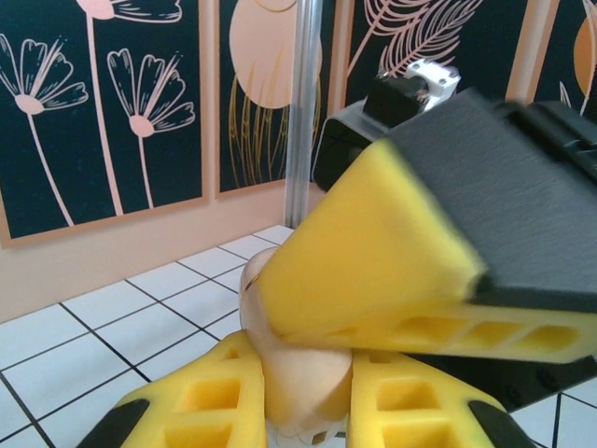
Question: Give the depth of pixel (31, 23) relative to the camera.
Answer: 431 mm.

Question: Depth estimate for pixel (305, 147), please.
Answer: 870 mm.

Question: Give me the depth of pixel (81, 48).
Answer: It's roughly 478 mm from the lens.

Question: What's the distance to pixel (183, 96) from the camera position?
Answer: Pixel (183, 96) sits about 615 mm away.

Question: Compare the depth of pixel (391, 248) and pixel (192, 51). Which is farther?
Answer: Looks like pixel (192, 51).

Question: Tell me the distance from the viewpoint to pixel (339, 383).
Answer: 72 mm.

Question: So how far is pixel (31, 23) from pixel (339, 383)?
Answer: It comes to 551 mm.

